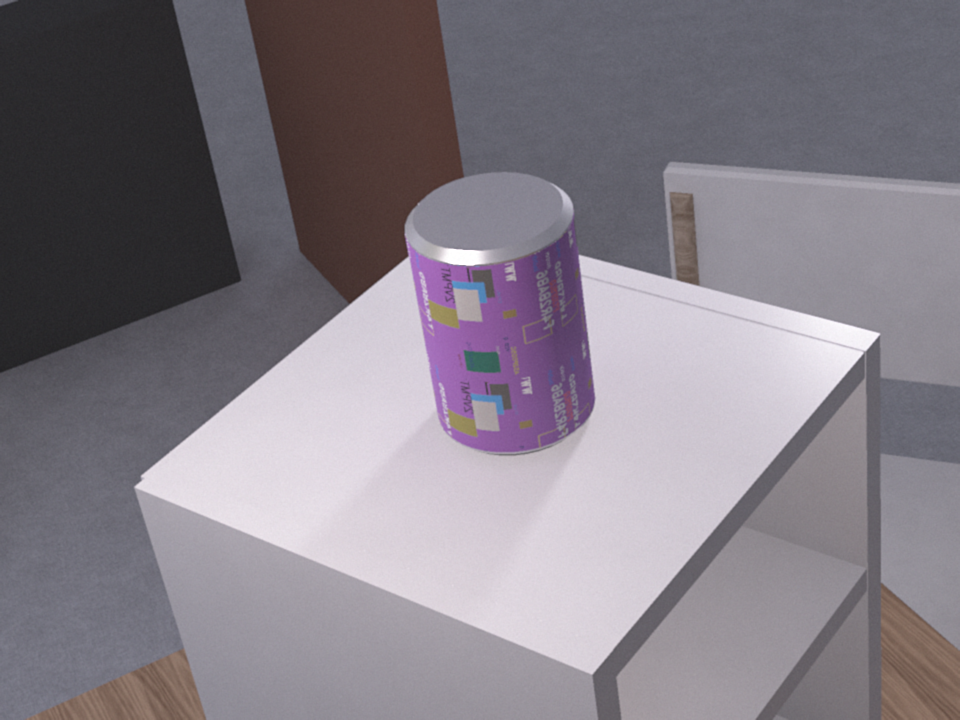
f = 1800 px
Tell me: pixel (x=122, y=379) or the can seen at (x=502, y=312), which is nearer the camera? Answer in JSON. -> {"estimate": "can seen at (x=502, y=312)"}
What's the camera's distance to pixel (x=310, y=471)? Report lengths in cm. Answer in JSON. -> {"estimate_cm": 82.7}
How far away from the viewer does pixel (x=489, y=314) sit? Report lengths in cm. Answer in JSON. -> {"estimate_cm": 76.8}
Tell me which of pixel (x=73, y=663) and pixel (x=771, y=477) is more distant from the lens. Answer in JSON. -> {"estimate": "pixel (x=73, y=663)"}
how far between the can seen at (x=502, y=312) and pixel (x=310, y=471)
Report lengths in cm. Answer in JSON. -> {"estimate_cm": 12.8}
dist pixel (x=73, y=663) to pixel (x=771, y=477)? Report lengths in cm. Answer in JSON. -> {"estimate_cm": 215.9}
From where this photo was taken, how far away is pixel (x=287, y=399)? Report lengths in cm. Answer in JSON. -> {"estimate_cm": 87.6}
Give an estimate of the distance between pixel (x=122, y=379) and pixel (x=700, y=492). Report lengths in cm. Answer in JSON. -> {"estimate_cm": 272.8}
